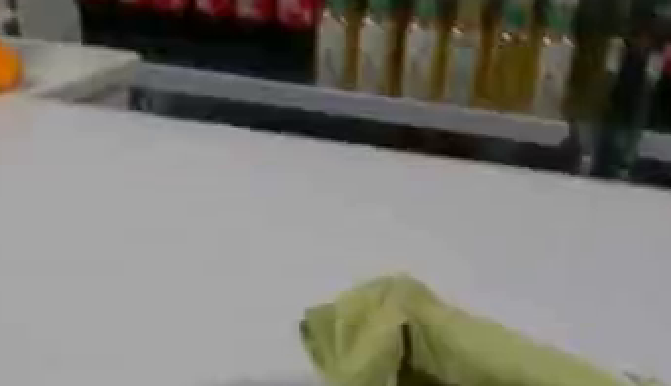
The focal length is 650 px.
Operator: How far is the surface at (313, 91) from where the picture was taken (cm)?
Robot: I'd say 109.0 centimeters.
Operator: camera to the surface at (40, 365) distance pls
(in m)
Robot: About 0.271 meters.
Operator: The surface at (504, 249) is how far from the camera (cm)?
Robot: Roughly 42.7 centimeters from the viewpoint.
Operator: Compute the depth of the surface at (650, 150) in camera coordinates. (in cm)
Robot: The surface at (650, 150) sits about 103.7 centimeters away.
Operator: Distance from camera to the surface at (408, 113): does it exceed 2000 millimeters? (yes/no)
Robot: no
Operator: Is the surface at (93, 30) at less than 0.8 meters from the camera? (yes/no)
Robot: no
